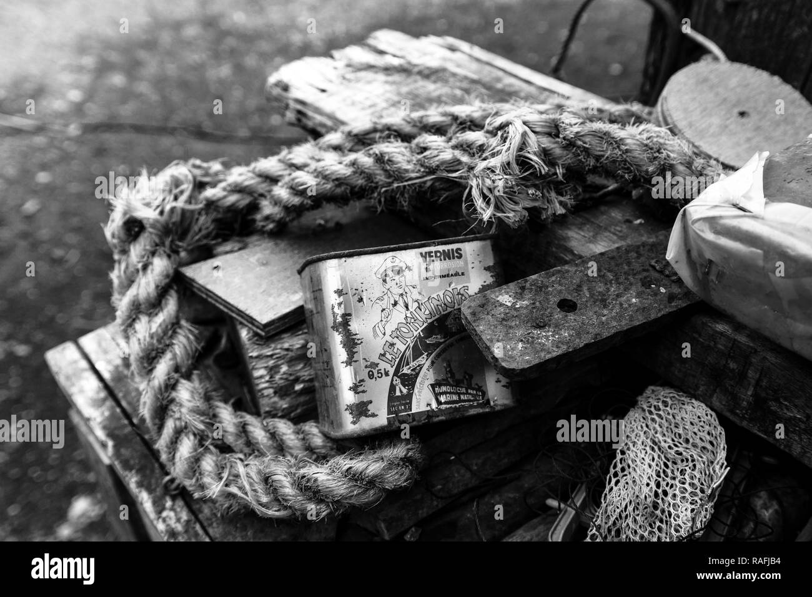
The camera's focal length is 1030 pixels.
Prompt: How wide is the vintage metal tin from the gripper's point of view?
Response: 11.5 cm

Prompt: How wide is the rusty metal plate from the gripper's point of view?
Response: 4.6 cm

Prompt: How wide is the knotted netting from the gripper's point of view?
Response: 5.4 cm

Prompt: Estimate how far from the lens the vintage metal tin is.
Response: 52.8 cm

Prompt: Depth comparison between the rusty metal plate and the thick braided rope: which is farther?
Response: the thick braided rope

